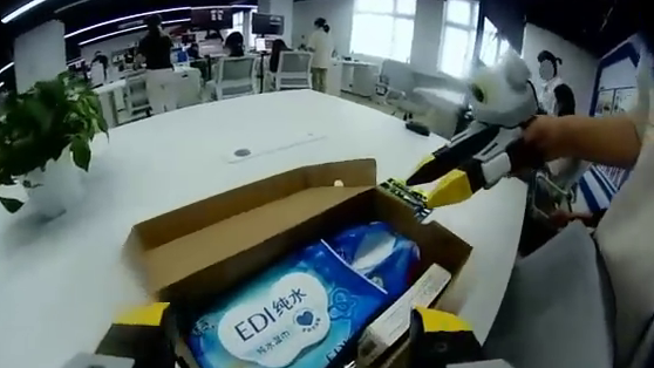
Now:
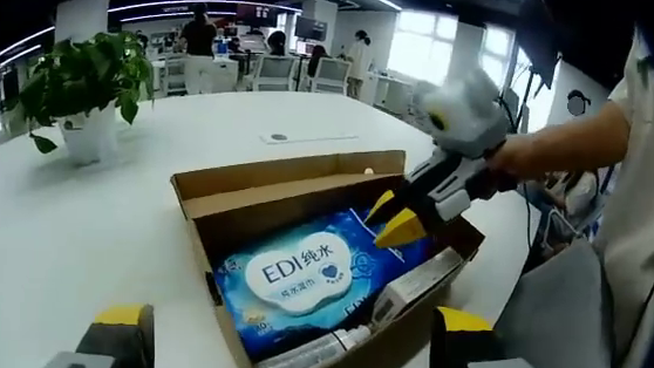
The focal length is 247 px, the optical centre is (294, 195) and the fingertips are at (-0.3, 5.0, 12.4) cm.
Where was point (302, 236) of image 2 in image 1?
[272, 281]
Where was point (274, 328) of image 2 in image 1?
out of view
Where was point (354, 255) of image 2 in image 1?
[331, 292]
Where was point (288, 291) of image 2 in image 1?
[264, 347]
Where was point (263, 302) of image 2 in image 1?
[241, 361]
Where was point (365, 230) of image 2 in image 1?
[339, 261]
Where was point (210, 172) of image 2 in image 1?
[170, 216]
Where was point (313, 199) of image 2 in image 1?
[280, 237]
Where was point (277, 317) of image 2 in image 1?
out of view
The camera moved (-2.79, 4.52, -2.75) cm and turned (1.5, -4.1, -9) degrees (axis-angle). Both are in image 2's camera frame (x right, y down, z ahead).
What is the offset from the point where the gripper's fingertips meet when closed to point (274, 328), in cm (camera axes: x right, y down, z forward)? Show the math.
In image 1: out of view, so can't triangulate
Depth by eye ~ 18.4 cm
Right of the camera ~ -1.6 cm
Down from the camera ~ 11.0 cm
From the fingertips = (right, down, depth) - fingertips = (-1.6, 11.0, 18.4) - (-0.3, 5.0, 12.4) = (-1.3, 6.0, 6.0) cm
Between the fingers? no
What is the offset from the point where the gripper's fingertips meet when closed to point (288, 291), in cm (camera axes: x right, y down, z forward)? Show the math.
In image 1: (264, 347)
Lens distortion: too large to triangulate
Depth by eye ~ 21.1 cm
Right of the camera ~ -0.5 cm
Down from the camera ~ 8.6 cm
From the fingertips = (right, down, depth) - fingertips = (-0.5, 8.6, 21.1) - (-0.3, 5.0, 12.4) = (-0.2, 3.6, 8.7) cm
Between the fingers? no
